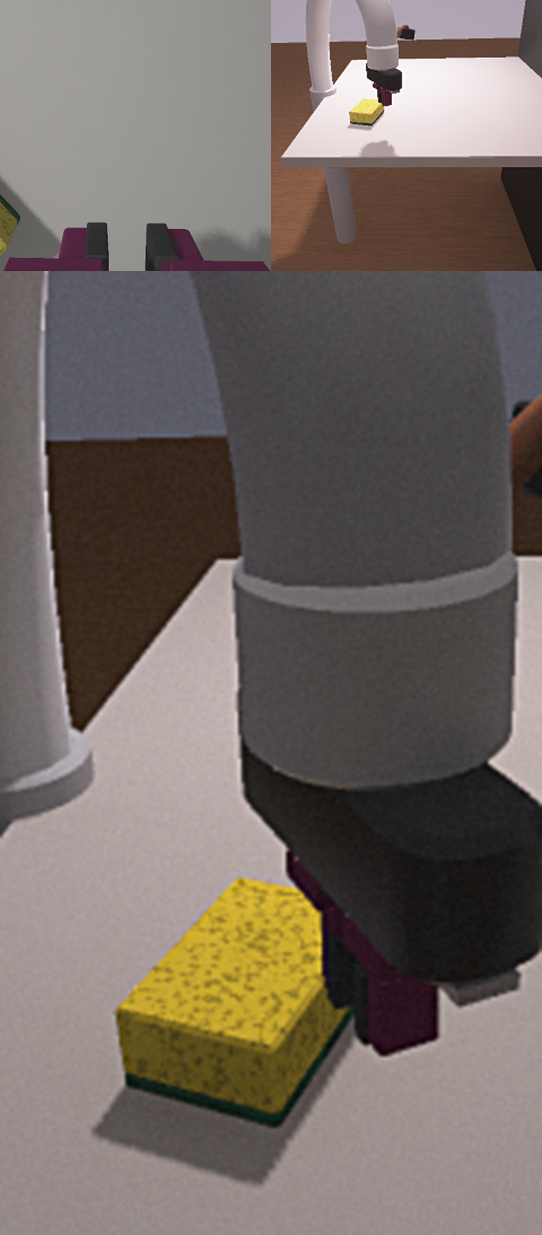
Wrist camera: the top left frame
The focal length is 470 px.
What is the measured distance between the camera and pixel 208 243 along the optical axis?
242 millimetres

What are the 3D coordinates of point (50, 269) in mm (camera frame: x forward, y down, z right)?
(110, 32, -20)

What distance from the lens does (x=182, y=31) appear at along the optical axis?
0.22 m

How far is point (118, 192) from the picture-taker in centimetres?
23.3

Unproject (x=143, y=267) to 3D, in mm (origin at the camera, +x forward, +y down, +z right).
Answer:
(242, 67, 4)

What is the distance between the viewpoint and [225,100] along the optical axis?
0.747ft

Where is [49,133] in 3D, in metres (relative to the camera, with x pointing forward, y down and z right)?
(0.225, -0.001, -0.042)

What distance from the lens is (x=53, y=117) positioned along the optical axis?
0.22 meters

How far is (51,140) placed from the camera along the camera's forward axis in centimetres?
22.6

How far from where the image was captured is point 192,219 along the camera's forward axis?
0.783 feet

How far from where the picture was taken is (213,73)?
0.23 m

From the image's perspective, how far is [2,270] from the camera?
238mm
